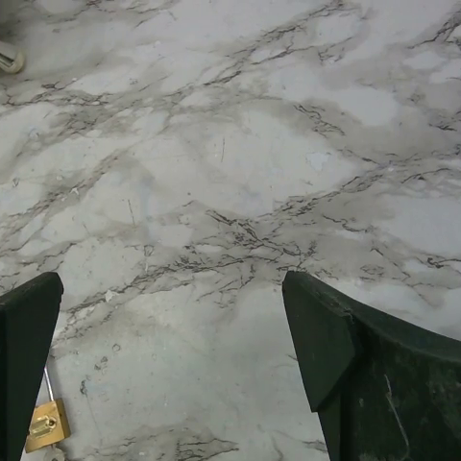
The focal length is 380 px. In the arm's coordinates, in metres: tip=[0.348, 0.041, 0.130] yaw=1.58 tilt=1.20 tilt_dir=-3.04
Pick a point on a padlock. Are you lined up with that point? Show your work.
Padlock: at (49, 427)
Where the gripper would land if it went straight down: (217, 309)
Gap right in the picture: about -0.115 m
Gap up in the picture: about -0.075 m
Picture right, in the arm's axes = (cos(yaw), sin(yaw)) = (cos(1.58), sin(1.58)) = (-0.009, 1.000)
Picture up, in the arm's axes = (-sin(yaw), cos(yaw)) = (-1.000, -0.009)
Move = gap right * picture right + gap up * picture up = -0.115 * (-0.009, 1.000) + (-0.075) * (-1.000, -0.009) = (0.076, -0.114) m
Goal = tip + move = (0.348, 0.041) + (0.076, -0.114) = (0.424, -0.073) m
Distance to move = sqrt(0.076^2 + (-0.114)^2) = 0.137 m
Lined up (within 0.02 m)? 0.137 >= 0.02, so no
